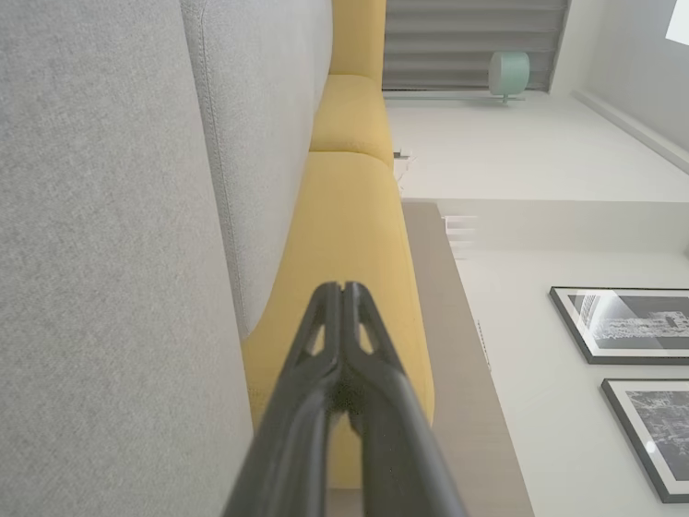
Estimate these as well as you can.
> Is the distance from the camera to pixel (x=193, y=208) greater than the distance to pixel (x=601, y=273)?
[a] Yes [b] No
[b] No
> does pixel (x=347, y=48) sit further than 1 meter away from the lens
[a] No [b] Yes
[b] Yes
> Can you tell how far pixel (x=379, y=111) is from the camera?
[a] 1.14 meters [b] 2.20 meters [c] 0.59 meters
[b] 2.20 meters
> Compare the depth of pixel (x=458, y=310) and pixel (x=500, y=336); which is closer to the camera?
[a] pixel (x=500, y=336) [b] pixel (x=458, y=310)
[b] pixel (x=458, y=310)
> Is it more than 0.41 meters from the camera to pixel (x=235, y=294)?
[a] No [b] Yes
[b] Yes
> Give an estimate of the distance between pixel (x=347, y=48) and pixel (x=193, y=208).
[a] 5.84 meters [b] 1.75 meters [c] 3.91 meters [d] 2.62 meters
[d] 2.62 meters
